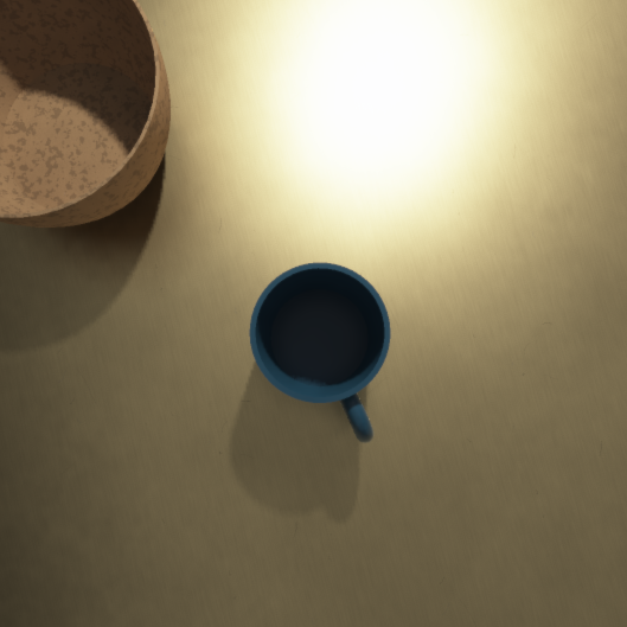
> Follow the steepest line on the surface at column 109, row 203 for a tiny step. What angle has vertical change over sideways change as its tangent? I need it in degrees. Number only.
80
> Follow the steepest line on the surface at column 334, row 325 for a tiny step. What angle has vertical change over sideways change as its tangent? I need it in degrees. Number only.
0
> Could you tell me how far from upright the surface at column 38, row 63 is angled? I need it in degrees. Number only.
28
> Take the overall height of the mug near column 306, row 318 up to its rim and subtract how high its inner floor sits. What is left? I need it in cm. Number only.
6.5
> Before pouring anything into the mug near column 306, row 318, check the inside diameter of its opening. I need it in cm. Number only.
6.5
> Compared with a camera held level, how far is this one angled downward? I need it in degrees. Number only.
85
